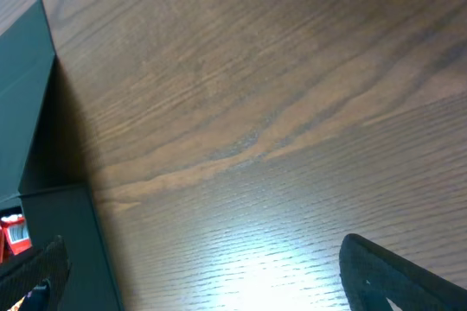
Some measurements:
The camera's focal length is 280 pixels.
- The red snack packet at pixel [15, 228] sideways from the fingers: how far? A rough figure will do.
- Left: 22 cm.
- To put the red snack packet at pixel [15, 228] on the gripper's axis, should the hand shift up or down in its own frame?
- Down.
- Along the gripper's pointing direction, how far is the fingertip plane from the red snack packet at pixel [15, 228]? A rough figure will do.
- 19 cm.
